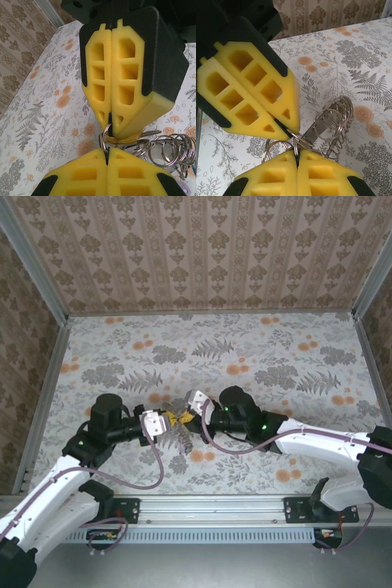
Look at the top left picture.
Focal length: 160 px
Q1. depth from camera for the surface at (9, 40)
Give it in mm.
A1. 655 mm

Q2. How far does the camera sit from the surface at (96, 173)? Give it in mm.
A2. 66 mm

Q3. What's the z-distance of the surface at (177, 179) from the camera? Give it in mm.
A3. 218 mm

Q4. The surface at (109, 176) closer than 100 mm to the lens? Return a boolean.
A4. True

